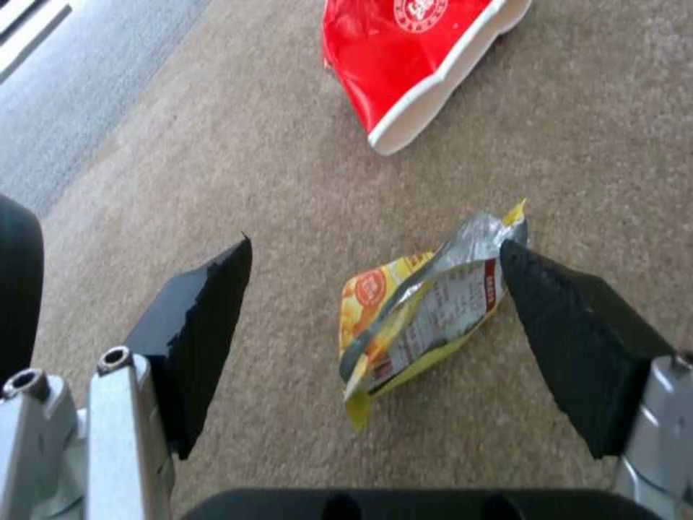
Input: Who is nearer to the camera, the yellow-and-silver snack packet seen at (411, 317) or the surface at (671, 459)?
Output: The surface at (671, 459).
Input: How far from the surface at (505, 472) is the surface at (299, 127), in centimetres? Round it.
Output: 26 centimeters.
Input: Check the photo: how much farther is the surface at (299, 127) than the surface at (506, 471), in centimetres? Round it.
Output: 18 centimeters.
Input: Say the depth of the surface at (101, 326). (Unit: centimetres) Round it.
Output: 32 centimeters.
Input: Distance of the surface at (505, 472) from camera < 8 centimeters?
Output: No.
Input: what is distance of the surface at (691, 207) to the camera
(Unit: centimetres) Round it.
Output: 15 centimeters.
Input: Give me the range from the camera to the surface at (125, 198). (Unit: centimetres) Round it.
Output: 43 centimeters.
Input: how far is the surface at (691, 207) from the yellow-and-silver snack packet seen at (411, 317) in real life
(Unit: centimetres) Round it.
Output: 13 centimeters.
